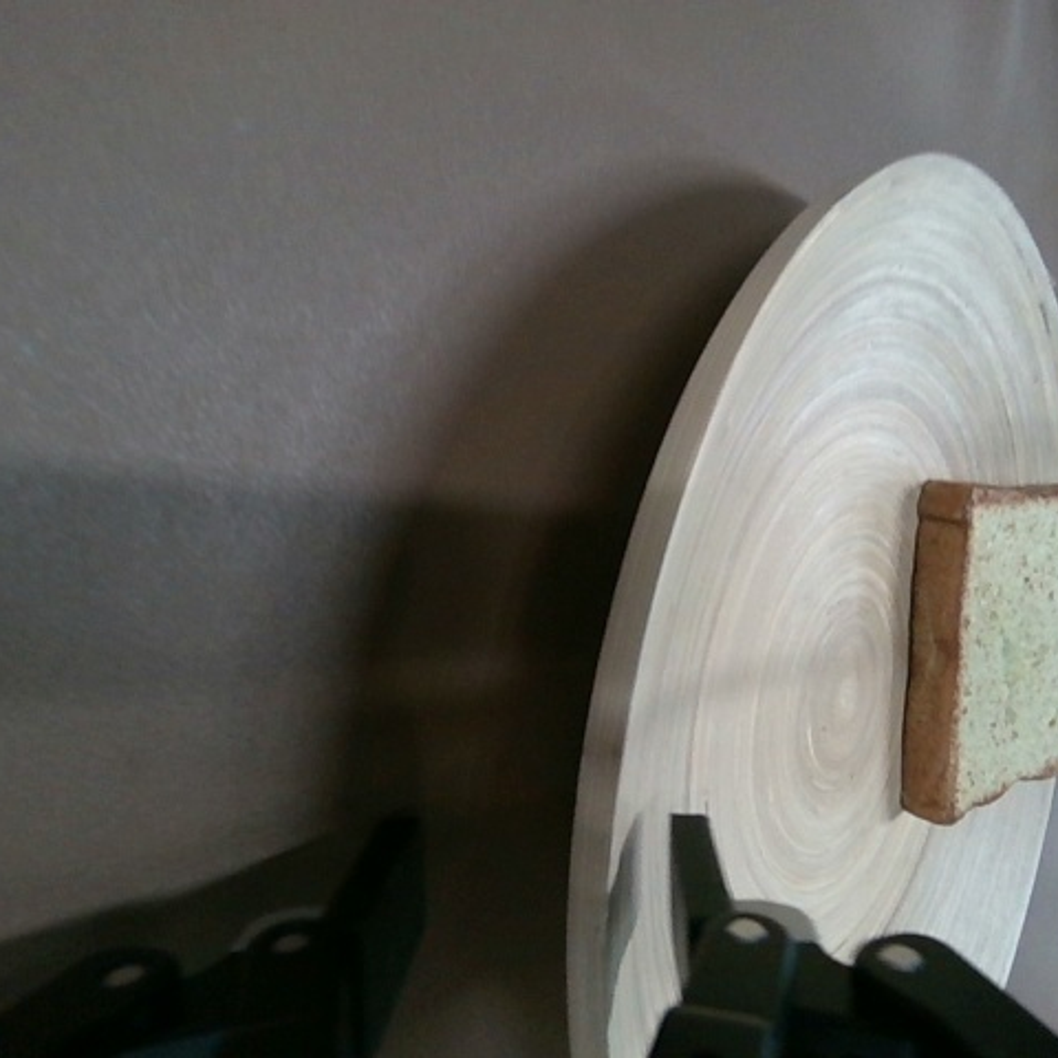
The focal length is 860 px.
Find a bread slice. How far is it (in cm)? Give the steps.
Pixel: (1041, 583)
Opposite edges: (1028, 776), (1047, 485)
Apparent span = sqrt((1047 - 1028)^2 + (776 - 485)^2) = 292 px
Physical span ≈ 10.6 cm
Depth = focal length * physical span / apparent span = 860 * 10.6 / 292 = 31.2 cm
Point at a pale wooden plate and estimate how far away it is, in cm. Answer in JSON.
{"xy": [889, 353], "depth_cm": 23.6}
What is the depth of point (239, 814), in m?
0.129
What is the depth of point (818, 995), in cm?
10.8
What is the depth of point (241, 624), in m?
0.127
